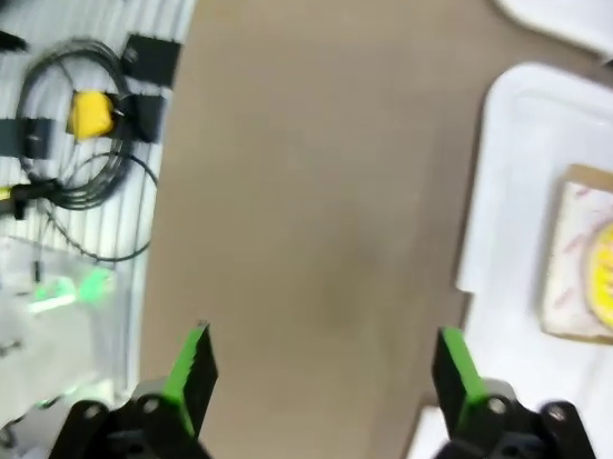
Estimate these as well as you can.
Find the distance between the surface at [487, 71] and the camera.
28.5cm.
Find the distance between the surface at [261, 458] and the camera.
33.5cm.
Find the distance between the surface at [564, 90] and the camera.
25.6cm.
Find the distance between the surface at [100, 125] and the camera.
44.8cm.
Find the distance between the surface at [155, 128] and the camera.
46.8cm.
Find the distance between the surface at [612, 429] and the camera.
28.6cm.
